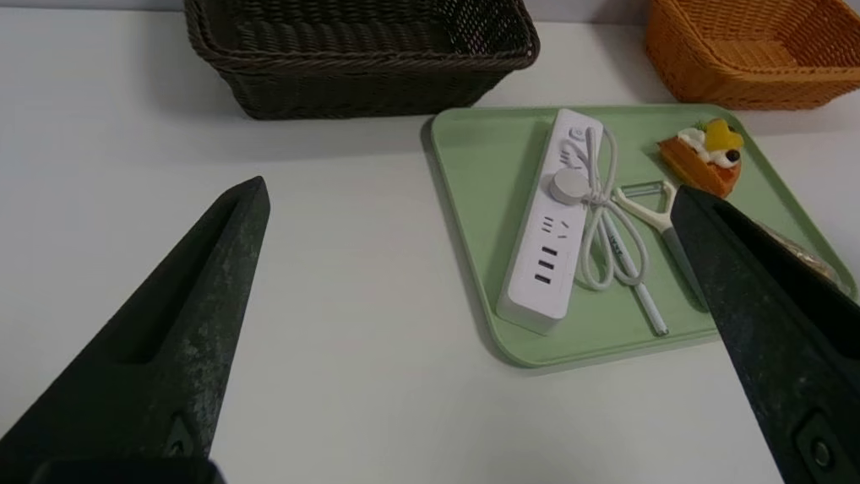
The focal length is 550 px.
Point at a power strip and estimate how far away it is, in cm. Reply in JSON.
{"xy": [533, 301], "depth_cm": 40.9}
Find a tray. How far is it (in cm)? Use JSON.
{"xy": [487, 138], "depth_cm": 54.6}
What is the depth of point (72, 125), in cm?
46.3
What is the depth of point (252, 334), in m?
0.387
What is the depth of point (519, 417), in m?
0.389
